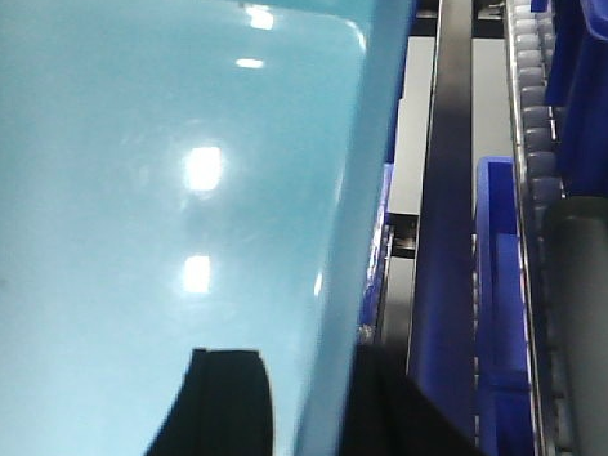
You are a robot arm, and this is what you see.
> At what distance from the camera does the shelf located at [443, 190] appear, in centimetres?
54.9 centimetres.
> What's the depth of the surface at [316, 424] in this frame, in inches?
3.4 inches.
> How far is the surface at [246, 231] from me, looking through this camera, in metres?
0.209 metres.
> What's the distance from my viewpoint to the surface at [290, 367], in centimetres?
18.8 centimetres.
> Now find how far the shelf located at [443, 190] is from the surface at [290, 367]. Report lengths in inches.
15.3 inches.
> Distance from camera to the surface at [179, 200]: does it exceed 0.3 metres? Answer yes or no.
No.
